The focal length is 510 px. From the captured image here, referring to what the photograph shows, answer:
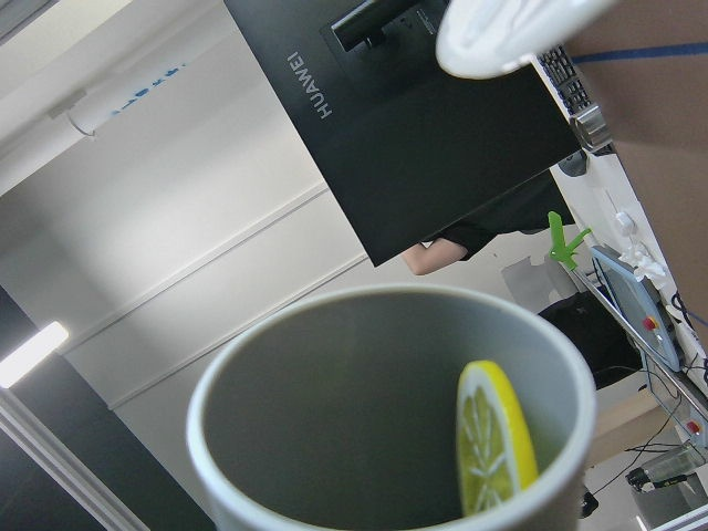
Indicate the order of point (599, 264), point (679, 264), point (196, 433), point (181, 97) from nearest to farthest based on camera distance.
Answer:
point (196, 433), point (679, 264), point (599, 264), point (181, 97)

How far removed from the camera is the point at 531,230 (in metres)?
1.76

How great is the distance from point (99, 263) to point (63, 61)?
1.17 m

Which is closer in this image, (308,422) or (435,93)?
(308,422)

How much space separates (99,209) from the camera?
8.746 ft

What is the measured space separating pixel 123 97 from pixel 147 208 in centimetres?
66.9

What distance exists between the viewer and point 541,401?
4.94 inches

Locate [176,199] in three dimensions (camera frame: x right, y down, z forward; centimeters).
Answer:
(-92.7, -33.2, 265.0)

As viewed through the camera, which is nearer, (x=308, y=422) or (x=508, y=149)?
(x=308, y=422)

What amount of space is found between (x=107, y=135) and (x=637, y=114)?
2584mm

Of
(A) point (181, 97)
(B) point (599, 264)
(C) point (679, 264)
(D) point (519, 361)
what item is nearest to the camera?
(D) point (519, 361)

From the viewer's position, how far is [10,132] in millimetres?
2113

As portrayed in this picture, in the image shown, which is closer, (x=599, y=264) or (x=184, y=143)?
(x=599, y=264)

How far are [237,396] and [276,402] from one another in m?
0.01

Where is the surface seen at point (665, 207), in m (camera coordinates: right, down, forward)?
(0.378, -0.069, 0.622)

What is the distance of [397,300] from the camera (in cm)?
14.8

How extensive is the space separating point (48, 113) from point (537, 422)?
2497 millimetres

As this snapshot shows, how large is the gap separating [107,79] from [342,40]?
1.84m

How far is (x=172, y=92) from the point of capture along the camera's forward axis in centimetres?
251.0

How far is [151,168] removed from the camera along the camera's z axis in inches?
102.68

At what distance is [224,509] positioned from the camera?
0.10m

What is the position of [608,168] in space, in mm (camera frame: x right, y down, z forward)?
(493, -185, 995)

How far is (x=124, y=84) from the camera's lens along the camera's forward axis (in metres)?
2.11
